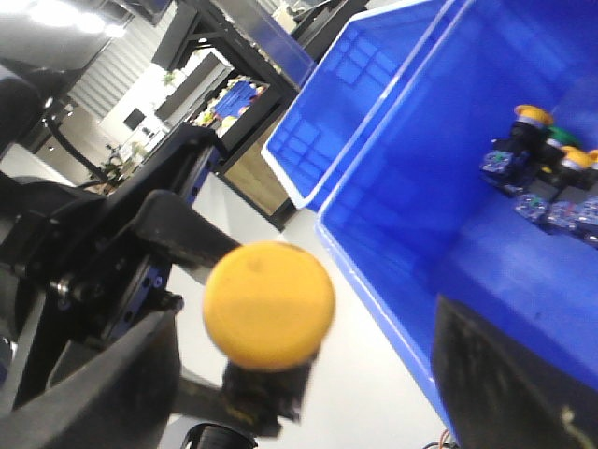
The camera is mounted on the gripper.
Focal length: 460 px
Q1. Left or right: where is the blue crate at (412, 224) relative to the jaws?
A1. right

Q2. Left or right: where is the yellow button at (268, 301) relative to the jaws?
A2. left

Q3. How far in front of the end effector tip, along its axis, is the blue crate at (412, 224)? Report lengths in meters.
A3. 0.402 m

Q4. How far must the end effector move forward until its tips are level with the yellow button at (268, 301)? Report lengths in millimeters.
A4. 15 mm

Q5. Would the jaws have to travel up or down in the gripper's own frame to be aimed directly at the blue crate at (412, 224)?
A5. down

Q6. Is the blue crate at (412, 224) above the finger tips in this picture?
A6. yes

